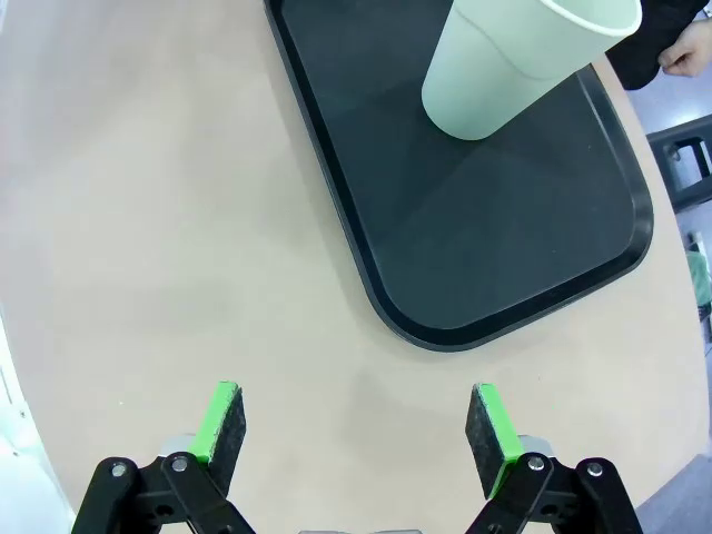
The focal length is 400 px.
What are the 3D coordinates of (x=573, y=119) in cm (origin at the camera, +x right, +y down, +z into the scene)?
(18.7, -13.6, 29.6)

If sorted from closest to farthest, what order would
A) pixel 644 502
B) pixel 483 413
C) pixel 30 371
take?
pixel 483 413 < pixel 30 371 < pixel 644 502

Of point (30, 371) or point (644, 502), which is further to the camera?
point (644, 502)

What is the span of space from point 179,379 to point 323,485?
4.94 inches

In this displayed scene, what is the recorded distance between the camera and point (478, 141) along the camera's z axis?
28.4 cm

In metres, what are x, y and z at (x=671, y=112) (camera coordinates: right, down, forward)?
(1.430, -0.744, 1.322)

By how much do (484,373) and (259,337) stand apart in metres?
0.161

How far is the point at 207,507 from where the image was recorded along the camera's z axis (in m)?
0.074

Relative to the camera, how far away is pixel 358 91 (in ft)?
0.912

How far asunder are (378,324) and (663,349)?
0.276m

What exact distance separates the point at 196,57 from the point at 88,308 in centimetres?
21.2

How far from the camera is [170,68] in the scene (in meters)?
0.269

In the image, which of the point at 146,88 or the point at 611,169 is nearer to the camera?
the point at 146,88

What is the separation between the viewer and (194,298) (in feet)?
0.858

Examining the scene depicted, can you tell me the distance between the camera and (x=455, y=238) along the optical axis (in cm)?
27.7

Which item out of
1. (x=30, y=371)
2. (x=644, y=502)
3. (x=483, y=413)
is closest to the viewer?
(x=483, y=413)

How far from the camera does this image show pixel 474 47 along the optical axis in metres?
0.176

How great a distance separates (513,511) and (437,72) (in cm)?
24.1

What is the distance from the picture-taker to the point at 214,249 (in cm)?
26.5

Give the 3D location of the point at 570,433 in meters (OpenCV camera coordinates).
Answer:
(0.174, 0.128, 0.281)

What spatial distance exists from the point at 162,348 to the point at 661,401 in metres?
0.432

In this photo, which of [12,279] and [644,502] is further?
[644,502]

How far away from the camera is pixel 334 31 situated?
280 mm
